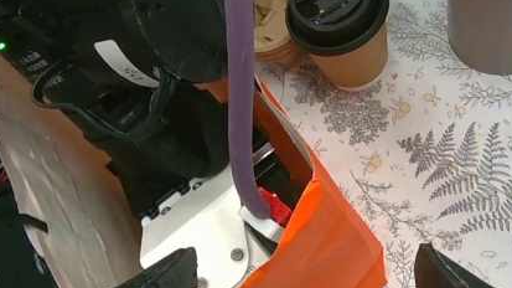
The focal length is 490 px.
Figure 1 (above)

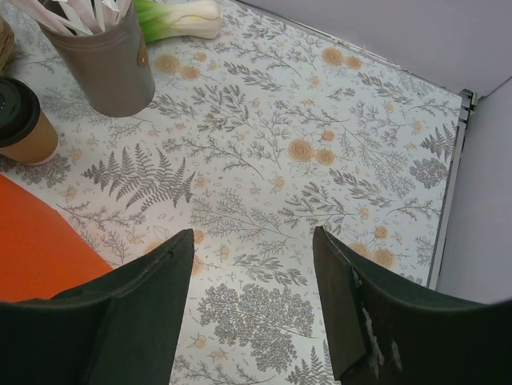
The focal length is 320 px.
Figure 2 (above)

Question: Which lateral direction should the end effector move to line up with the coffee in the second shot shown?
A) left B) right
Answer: A

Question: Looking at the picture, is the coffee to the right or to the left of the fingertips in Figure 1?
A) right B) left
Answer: A

